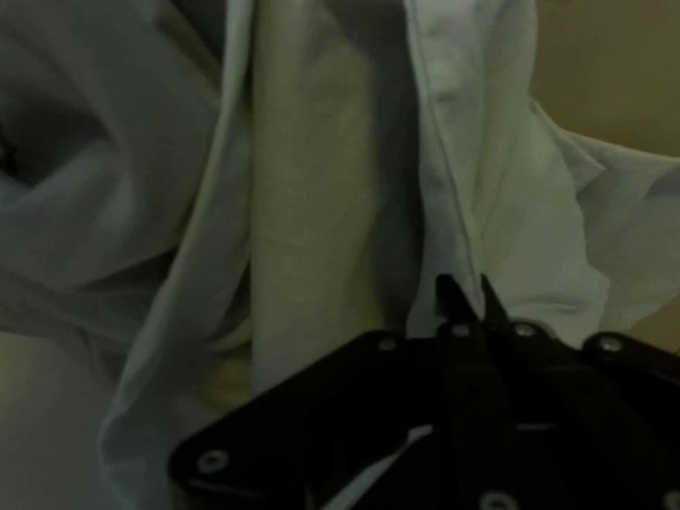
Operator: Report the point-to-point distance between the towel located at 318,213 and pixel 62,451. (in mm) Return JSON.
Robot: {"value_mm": 337}
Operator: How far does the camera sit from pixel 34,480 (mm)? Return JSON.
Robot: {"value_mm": 374}
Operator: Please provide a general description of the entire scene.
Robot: Pale, rumpled fabric with several folds fills most of the dimly lit view. A black mechanical gripper with visible round fasteners extends over the cloth from the lower right. Portions of a plain, brownish surface are visible at the right side.
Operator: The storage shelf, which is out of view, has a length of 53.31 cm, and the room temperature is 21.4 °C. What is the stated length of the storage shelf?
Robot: The stated length of the storage shelf is 53.31 cm.
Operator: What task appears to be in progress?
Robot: Grasping or handling fabric
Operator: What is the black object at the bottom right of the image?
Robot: A robotic gripper
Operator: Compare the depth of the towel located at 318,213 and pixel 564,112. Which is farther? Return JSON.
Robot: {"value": "pixel 564,112"}
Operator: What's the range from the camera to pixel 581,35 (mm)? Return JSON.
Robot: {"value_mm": 221}
